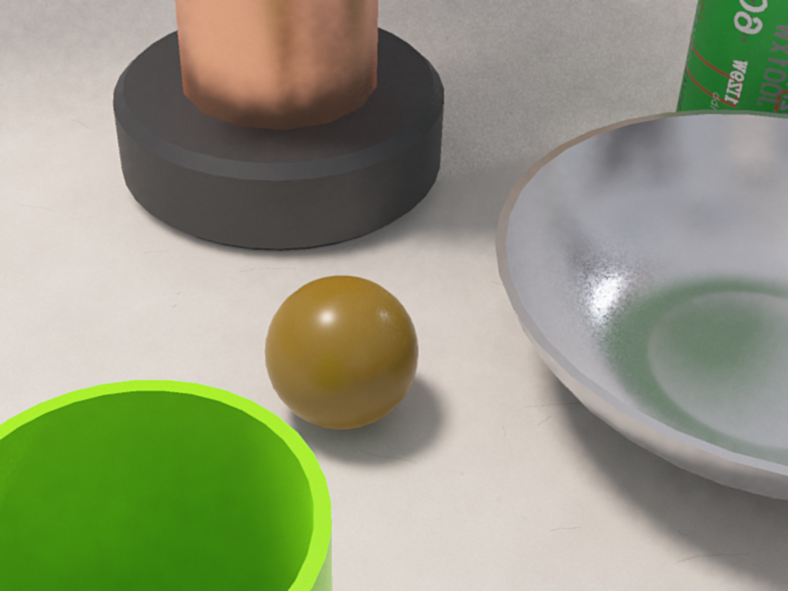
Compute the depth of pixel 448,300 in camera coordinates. Approximately 39.0 cm.
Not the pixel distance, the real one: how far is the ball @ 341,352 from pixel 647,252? Somewhere around 12.9 cm.
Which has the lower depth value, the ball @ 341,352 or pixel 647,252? The ball @ 341,352 is nearer.
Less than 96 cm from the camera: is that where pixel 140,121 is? Yes.
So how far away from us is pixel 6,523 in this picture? 22.6 cm, roughly.
